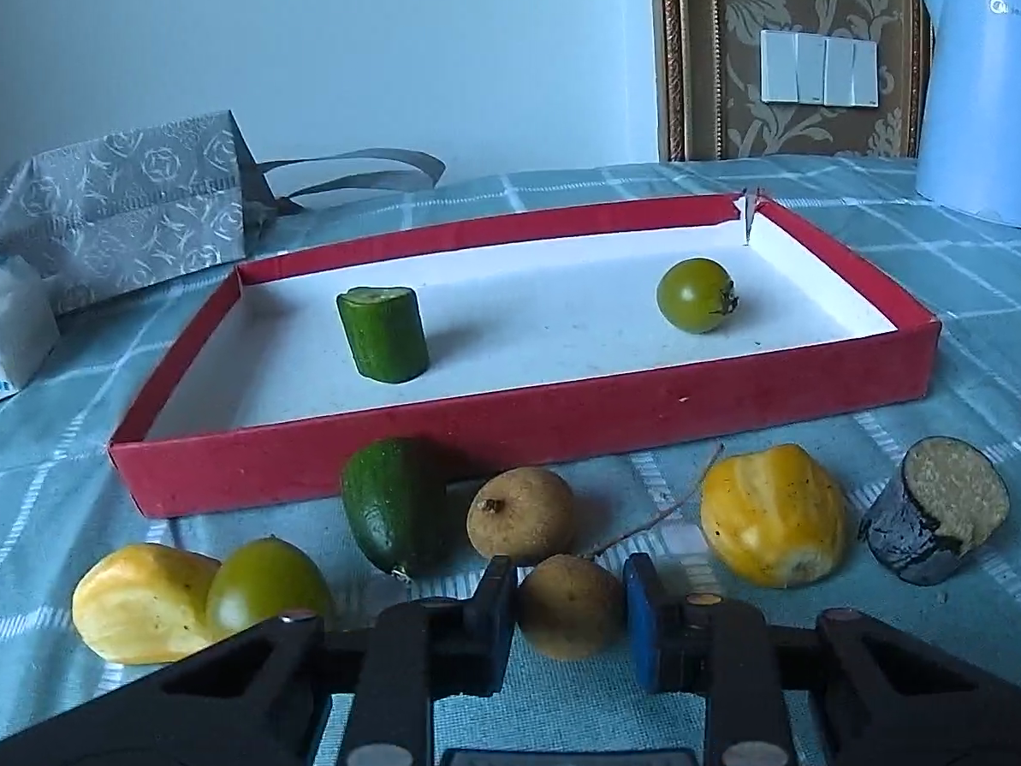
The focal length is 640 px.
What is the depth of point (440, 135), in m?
0.695
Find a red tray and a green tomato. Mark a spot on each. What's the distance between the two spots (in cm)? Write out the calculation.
Red tray: at (555, 353), depth ~ 28.2 cm
Green tomato: at (697, 298), depth ~ 27.4 cm
Difference in the image plane ~ 6.7 cm
Depth difference = 28.2 - 27.4 = 0.8 cm
Distance = sqrt(difference in the image plane**2 + depth difference**2) = sqrt(6.7**2 + 0.8**2) = 6.7 cm
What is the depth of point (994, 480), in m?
0.154
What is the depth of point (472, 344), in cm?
29.2
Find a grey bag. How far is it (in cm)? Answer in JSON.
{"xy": [107, 217], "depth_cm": 38.1}
